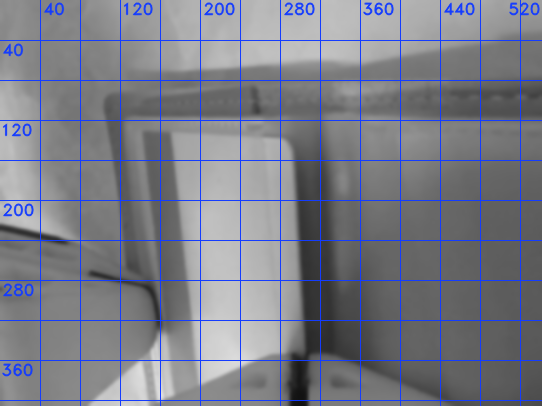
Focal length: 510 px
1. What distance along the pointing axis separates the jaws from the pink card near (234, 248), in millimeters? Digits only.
26
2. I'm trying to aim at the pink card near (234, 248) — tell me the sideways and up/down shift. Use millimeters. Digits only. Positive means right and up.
[-15, 12]
